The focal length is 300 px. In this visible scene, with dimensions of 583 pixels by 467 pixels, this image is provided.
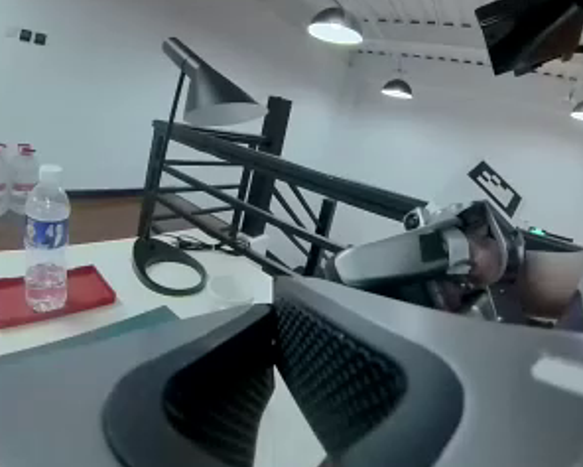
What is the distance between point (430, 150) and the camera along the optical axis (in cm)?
423.2

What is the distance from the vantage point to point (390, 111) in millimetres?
4425

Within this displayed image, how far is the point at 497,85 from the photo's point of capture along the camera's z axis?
11.756ft

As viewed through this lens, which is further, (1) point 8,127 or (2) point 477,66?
(2) point 477,66

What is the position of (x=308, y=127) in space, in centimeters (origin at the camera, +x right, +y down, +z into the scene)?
(30.4, -175.8, 476.3)

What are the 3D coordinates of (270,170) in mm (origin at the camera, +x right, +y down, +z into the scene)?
(-78, -240, 1130)

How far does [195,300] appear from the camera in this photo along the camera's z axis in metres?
0.58

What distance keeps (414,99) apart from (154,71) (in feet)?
12.59

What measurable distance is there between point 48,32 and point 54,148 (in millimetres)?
980

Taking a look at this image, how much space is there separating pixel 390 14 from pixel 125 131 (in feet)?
12.45

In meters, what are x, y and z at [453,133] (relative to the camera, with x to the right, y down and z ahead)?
(2.457, -1.365, 4.021)

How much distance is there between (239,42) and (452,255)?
3.61 metres

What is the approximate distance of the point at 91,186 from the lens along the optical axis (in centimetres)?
243.5

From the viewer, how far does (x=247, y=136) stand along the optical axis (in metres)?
1.99

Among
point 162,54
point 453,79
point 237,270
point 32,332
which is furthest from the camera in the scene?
point 453,79

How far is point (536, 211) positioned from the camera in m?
3.65

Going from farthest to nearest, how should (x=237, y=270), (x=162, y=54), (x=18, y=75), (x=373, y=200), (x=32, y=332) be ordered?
(x=162, y=54), (x=18, y=75), (x=373, y=200), (x=237, y=270), (x=32, y=332)

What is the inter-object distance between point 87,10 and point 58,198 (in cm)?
253.8

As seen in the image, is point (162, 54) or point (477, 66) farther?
point (477, 66)

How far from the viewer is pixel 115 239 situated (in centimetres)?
211.7

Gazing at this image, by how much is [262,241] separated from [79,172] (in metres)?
1.77

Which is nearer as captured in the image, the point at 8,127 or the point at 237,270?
the point at 237,270

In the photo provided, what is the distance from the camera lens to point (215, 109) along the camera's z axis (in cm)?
43.1
